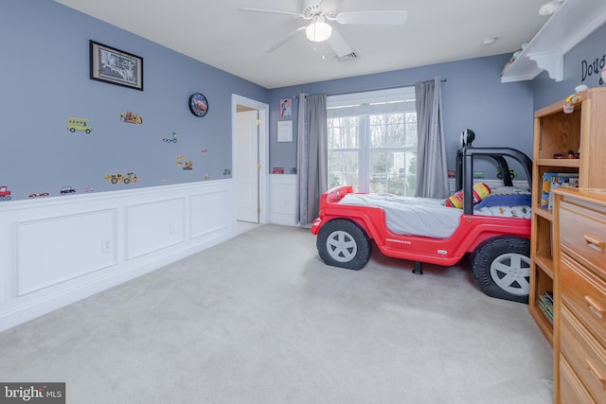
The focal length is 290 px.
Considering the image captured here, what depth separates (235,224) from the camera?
417 cm

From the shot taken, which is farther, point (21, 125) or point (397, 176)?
point (397, 176)

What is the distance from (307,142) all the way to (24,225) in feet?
11.0

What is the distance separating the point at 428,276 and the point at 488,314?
0.71m

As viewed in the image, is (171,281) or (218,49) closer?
(171,281)

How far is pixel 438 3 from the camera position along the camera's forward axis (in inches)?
88.3

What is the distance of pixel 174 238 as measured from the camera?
3258 millimetres

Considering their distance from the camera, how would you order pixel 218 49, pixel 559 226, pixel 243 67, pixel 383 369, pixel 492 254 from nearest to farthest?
pixel 559 226
pixel 383 369
pixel 492 254
pixel 218 49
pixel 243 67

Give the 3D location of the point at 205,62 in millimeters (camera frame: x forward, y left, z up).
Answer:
(3537, 1195, 1714)

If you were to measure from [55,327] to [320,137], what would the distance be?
11.7 ft

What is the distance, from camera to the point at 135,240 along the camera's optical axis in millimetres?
2820

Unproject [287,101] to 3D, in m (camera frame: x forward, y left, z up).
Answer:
(4.64, 0.25, 1.62)

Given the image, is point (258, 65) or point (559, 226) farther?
point (258, 65)

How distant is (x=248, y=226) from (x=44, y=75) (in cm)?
317

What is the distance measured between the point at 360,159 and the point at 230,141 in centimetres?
188

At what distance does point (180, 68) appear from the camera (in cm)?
322

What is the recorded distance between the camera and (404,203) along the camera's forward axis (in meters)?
2.84

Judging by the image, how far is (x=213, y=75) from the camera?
367cm

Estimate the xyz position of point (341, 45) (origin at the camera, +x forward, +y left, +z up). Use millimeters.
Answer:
(2418, -323, 1315)

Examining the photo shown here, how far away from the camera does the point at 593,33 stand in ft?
6.53

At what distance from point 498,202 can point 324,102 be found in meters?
2.74

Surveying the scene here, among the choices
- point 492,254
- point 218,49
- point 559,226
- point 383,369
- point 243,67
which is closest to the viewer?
point 559,226

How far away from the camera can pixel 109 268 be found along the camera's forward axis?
258 cm
